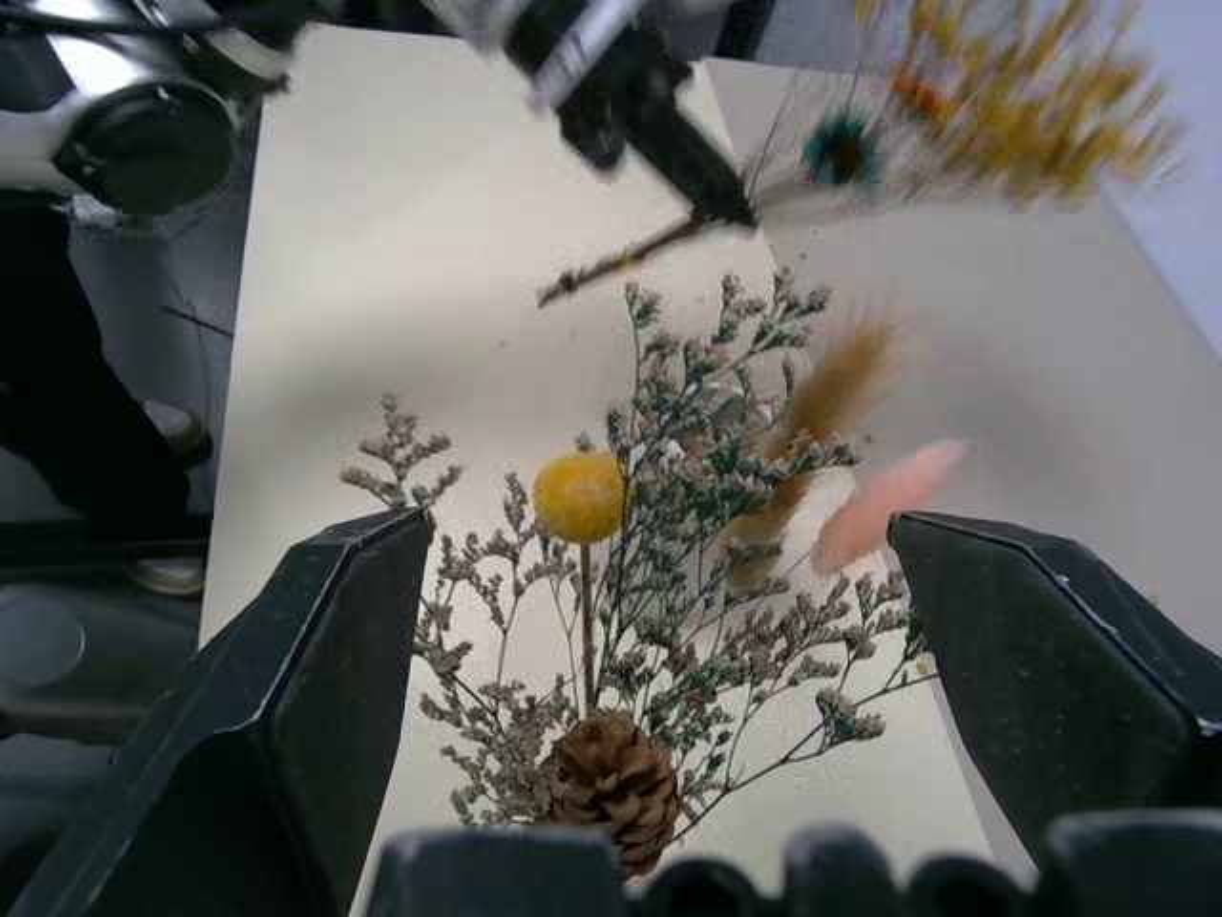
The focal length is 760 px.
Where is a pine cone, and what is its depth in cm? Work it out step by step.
Position in the image: (613, 782)
Endpoints: (556, 744), (673, 831)
Span in the image = √((673 - 556)² + (831 - 744)²) = 146 px
True span ≈ 3.9 cm
Depth = focal length · true span / span in the image = 760 · 3.9 / 146 = 20.3 cm
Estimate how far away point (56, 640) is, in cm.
48.4
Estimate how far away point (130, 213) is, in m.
0.315
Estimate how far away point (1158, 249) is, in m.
0.665
